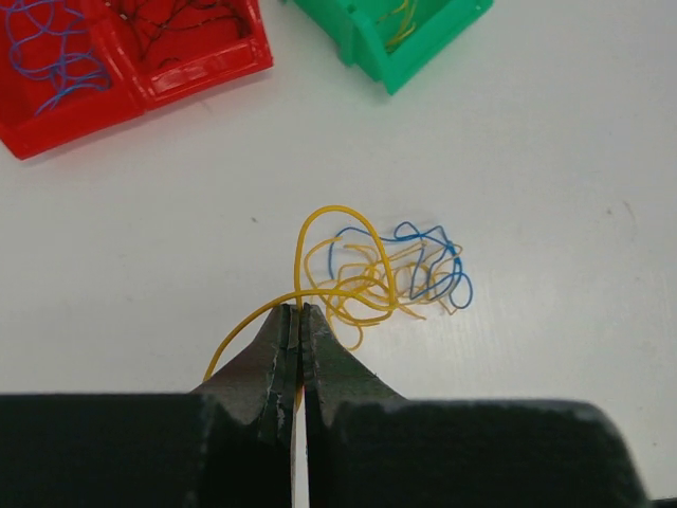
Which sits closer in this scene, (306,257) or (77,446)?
(77,446)

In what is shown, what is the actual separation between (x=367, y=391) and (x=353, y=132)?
35.5 centimetres

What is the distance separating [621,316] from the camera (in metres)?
0.39

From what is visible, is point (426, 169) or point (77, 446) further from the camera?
point (426, 169)

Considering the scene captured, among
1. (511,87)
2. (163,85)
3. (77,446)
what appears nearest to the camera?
(77,446)

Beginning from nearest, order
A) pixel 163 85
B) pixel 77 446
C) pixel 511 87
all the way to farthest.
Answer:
pixel 77 446 < pixel 163 85 < pixel 511 87

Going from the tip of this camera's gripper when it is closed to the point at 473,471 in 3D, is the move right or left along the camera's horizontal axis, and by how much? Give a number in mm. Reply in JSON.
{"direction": "right", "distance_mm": 21}

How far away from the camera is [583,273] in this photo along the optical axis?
391 mm

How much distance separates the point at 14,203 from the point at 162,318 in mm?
180

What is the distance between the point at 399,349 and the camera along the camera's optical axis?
1.258 feet

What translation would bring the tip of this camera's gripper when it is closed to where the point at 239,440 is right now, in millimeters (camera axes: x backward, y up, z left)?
(106, 2, -3)

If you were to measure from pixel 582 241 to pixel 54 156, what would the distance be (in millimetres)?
474

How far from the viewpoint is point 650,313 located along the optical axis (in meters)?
0.39

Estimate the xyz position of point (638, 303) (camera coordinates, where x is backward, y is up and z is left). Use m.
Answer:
(-0.388, -0.040, -0.244)

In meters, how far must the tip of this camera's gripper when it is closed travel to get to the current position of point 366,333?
0.24

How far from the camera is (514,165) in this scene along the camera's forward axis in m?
0.40

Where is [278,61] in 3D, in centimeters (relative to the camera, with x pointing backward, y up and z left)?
(-41.8, 17.6, 5.6)

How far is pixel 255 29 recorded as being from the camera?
36.8cm

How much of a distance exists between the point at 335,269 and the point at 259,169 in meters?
0.11

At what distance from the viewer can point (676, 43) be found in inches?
16.44

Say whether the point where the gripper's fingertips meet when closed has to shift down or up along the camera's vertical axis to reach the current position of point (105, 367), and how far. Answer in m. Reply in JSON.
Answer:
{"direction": "down", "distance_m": 0.079}

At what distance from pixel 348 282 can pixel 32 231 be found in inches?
11.48

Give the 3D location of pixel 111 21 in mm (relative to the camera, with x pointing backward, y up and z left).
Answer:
(-336, 176, 172)

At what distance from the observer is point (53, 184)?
15.92 inches

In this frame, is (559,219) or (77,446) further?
(559,219)

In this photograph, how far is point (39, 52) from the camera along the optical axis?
0.41 m

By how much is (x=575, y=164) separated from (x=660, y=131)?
7.7 cm
